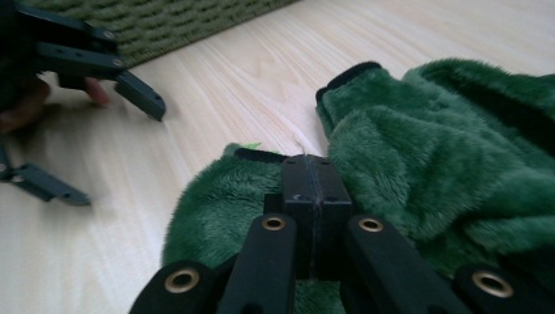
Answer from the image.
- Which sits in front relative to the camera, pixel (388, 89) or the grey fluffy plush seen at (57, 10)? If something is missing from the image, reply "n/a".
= n/a
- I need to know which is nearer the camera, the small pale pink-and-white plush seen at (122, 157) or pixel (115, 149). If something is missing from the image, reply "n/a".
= n/a
